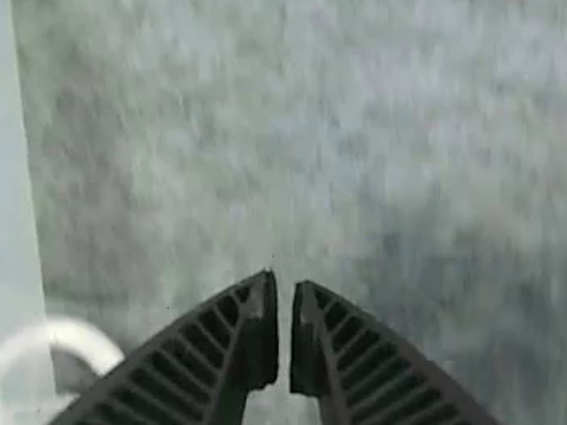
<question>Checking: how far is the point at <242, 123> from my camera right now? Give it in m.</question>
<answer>Somewhere near 0.164 m.</answer>
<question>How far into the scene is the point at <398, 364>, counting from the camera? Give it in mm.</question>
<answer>It's about 107 mm away.</answer>
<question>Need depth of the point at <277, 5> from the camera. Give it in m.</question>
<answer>About 0.170 m from the camera.</answer>
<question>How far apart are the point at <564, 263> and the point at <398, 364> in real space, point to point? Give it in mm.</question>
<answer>About 57 mm apart.</answer>
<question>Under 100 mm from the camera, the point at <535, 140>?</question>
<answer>nope</answer>
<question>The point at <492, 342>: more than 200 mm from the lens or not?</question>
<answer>nope</answer>
